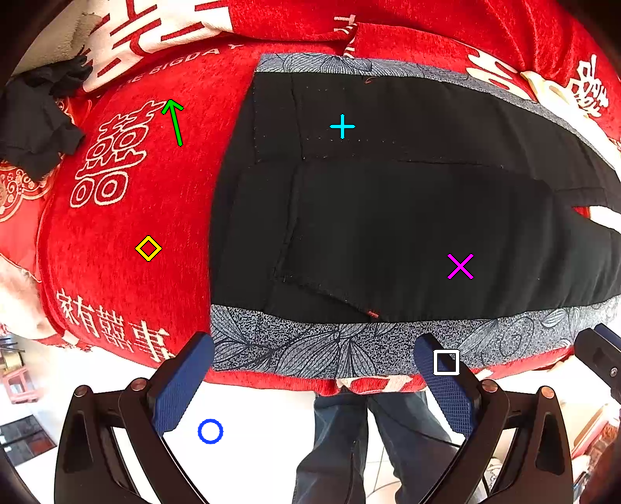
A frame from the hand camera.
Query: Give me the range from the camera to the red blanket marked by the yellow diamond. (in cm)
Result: 19.6
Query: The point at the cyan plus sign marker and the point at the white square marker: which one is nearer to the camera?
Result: point at the white square marker
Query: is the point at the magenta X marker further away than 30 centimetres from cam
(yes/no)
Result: No.
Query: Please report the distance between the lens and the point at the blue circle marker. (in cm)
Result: 70.4
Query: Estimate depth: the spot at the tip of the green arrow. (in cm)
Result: 22.4
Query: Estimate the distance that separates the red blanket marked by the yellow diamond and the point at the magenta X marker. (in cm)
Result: 28.1
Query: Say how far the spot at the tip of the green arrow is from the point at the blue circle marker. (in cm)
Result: 103.5
